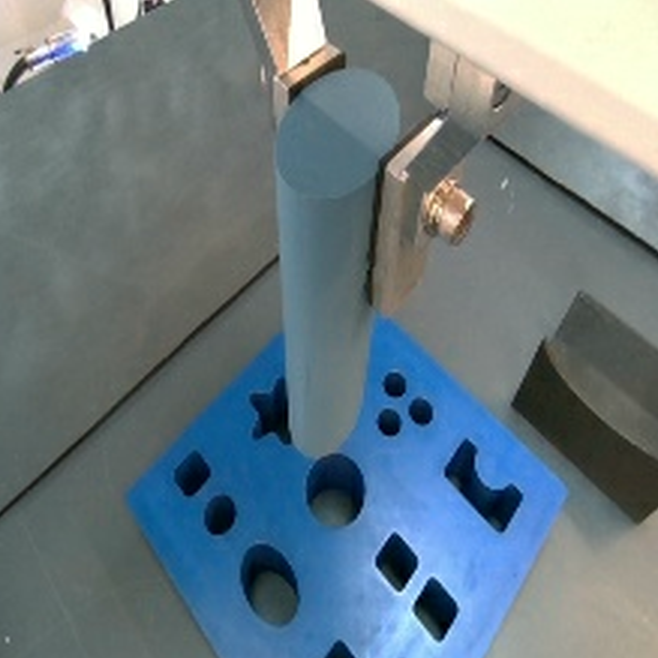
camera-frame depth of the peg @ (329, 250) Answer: I'd estimate 0.120 meters.
